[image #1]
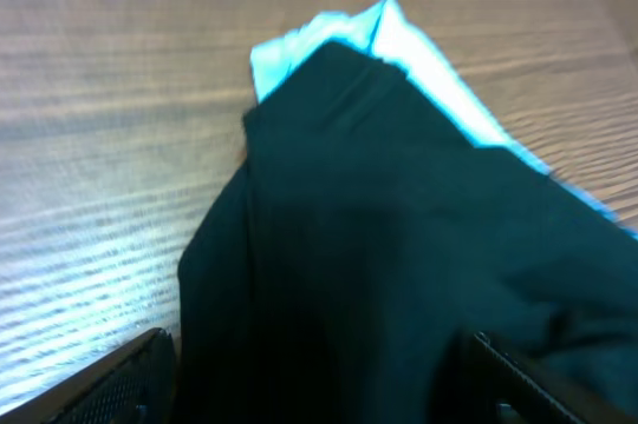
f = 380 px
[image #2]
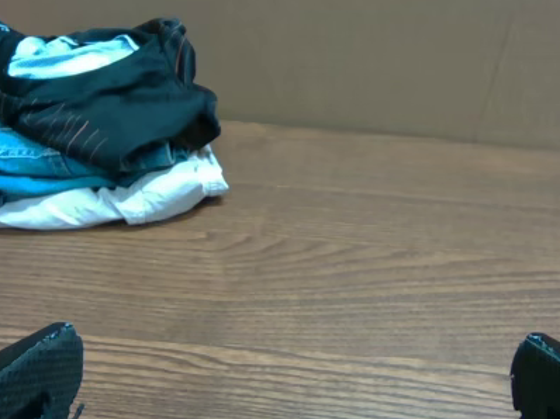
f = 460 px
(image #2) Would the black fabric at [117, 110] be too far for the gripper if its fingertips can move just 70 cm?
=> No
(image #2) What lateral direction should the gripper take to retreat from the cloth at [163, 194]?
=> Right
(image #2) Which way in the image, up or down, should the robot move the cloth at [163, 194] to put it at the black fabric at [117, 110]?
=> Up
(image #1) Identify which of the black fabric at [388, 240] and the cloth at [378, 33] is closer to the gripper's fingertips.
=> The black fabric
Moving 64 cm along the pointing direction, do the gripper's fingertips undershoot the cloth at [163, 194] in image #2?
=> No
